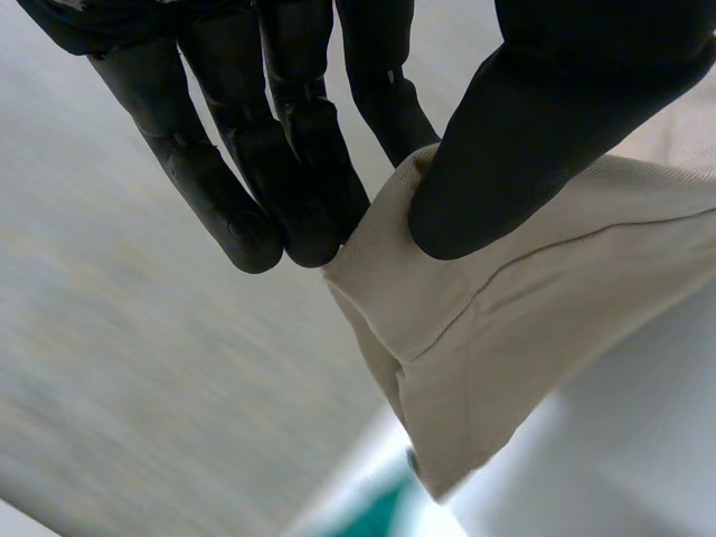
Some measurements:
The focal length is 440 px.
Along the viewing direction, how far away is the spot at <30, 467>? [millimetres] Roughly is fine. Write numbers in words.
five hundred forty-nine millimetres
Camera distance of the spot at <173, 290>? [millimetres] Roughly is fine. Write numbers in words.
five hundred seventy-six millimetres
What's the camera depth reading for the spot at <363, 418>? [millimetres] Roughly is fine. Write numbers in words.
six hundred thirty-one millimetres
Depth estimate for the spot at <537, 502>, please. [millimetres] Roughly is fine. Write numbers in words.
three hundred sixty-five millimetres
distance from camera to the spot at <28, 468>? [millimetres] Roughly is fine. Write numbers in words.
five hundred forty-nine millimetres
